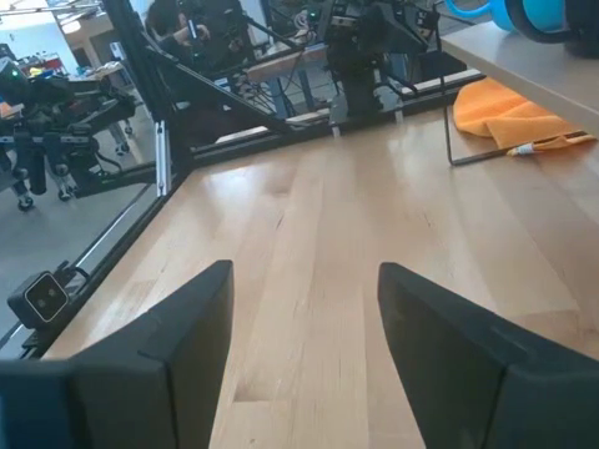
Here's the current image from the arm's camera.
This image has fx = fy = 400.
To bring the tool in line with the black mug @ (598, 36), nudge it right.
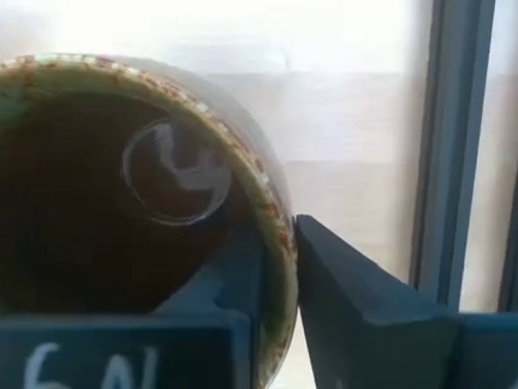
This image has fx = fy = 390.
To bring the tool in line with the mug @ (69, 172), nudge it left.
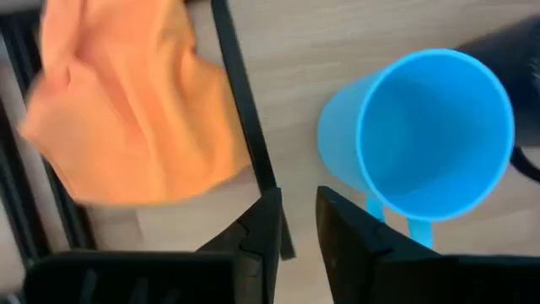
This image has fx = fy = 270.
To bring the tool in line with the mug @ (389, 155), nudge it right.
